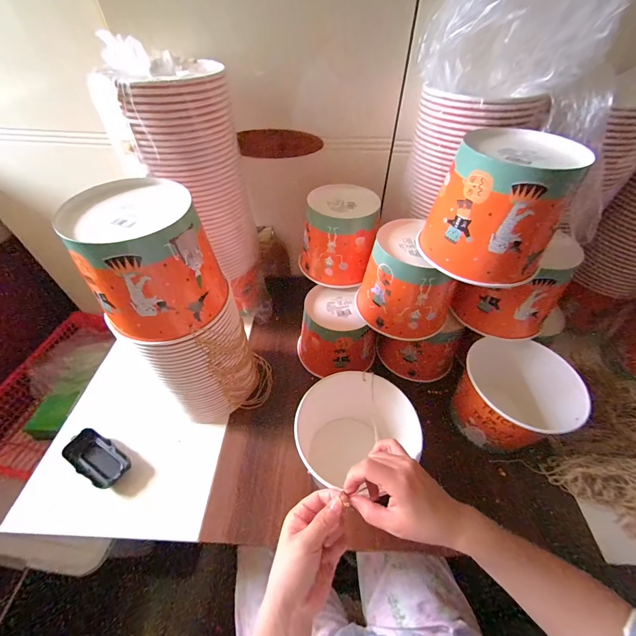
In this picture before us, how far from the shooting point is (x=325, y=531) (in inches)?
11.79

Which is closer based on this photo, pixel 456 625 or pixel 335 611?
pixel 456 625

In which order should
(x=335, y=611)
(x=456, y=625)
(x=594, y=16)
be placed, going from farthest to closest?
(x=335, y=611) > (x=456, y=625) > (x=594, y=16)

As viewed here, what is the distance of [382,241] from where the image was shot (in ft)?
1.46

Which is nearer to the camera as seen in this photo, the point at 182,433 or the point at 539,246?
the point at 539,246

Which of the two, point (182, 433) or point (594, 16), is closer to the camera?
point (594, 16)

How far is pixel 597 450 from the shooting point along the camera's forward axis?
1.543 ft

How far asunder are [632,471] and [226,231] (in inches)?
29.11

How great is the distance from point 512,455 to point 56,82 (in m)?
1.15

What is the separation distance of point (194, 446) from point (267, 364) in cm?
19.5

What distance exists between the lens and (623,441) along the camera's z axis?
471 millimetres

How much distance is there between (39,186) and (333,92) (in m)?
1.09

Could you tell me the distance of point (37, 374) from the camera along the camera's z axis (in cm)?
92.0

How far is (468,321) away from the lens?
507 millimetres

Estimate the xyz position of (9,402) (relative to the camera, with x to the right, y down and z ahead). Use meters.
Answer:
(-0.889, 0.243, 0.852)

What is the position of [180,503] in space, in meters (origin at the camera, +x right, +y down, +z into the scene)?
(-0.212, 0.286, 0.457)

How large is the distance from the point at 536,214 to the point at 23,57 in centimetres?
95.6

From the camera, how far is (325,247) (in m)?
0.53

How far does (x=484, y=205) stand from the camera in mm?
320

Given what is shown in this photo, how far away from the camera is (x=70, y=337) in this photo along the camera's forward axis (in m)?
1.02

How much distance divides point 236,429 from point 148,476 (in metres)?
0.15

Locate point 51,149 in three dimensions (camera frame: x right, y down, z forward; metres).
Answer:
(-0.613, -0.389, 0.683)

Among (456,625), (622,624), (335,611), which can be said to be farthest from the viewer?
(335,611)
